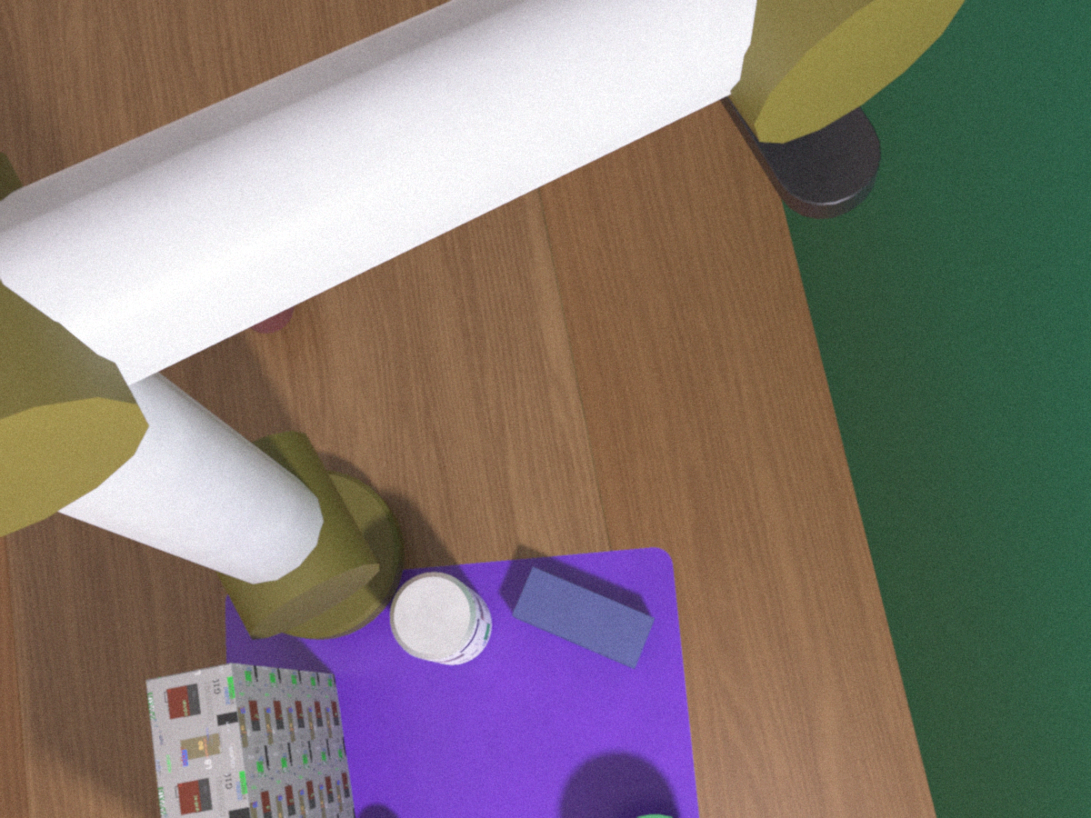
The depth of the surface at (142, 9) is 1.226 m.
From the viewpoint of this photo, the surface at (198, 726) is 0.778 m away.
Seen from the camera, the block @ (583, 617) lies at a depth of 1.028 m.
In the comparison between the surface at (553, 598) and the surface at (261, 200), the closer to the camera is the surface at (261, 200).
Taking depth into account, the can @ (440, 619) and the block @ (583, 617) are 0.136 m apart.
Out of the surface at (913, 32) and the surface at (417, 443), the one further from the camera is the surface at (417, 443).
